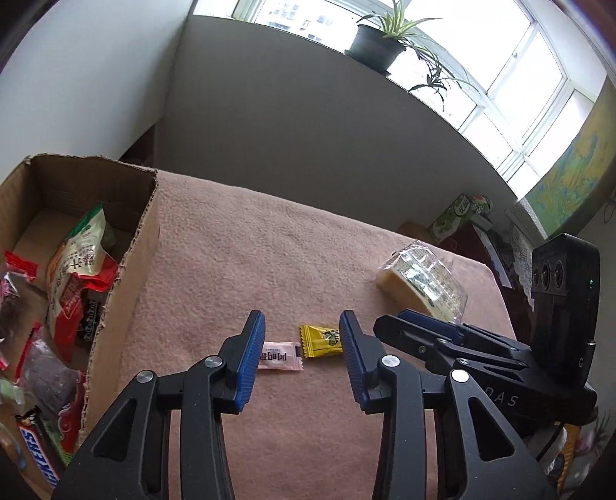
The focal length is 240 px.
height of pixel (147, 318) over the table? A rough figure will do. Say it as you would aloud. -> zero millimetres
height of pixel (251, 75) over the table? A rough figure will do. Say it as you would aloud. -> forty-one millimetres
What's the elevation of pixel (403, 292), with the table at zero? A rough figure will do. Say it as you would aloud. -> nineteen millimetres
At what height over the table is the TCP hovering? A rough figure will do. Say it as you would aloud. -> fifty-one millimetres
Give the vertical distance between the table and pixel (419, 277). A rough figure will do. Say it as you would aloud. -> thirty-three millimetres
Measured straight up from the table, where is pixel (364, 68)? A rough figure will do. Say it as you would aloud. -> one hundred seventy-seven millimetres
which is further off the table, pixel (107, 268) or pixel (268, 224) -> pixel (107, 268)
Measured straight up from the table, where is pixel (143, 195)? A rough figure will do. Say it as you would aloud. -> forty-two millimetres
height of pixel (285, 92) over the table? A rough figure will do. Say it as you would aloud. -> twenty-two millimetres
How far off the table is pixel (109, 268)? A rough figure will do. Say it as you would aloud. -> sixty millimetres
